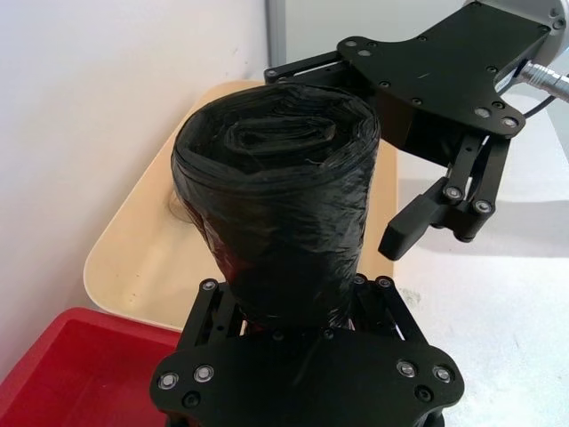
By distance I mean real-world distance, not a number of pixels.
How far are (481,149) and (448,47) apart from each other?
5.6cm

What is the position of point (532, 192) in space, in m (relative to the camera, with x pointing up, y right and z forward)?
(0.028, 0.319, 0.445)

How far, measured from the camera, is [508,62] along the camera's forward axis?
0.493 ft

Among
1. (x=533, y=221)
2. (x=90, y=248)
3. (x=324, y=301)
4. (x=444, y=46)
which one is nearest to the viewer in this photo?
(x=324, y=301)

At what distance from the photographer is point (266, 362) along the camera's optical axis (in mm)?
107

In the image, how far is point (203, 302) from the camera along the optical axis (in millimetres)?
139

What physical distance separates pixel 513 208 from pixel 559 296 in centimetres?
12.0

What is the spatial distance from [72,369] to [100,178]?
176mm

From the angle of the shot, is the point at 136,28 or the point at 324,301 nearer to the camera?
the point at 324,301

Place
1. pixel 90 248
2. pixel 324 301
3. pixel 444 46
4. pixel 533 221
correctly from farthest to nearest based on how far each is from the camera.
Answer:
pixel 533 221 > pixel 90 248 > pixel 444 46 > pixel 324 301

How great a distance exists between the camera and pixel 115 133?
1.189ft

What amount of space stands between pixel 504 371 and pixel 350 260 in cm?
28.2

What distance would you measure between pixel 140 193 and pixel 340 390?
0.319m

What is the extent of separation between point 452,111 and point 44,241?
0.311 metres

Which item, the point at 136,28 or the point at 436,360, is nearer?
the point at 436,360

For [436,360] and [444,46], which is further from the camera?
[444,46]

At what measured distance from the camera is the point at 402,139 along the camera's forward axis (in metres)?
0.143

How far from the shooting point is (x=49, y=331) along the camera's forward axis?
246 mm

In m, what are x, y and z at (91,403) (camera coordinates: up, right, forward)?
(-0.153, -0.156, 0.281)

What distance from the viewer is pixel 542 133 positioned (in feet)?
1.750

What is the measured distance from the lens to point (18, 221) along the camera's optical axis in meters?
0.261

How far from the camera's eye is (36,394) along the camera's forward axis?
24.0 centimetres

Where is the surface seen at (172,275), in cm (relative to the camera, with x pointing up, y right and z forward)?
(-6.5, -12.0, 37.7)
